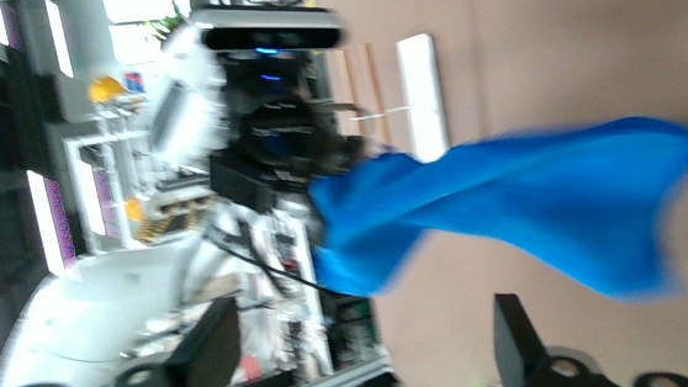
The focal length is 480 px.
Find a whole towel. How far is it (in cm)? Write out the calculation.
Pixel: (580, 199)
Edge pixels: (318, 208), (665, 208)
Span in the image = 665 - 318 = 347 px
Actual span ≈ 22.3 cm
Depth = focal length × actual span / span in the image = 480 × 22.3 / 347 = 30.8 cm
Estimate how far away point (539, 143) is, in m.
0.29
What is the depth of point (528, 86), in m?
0.61
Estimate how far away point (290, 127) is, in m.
0.34
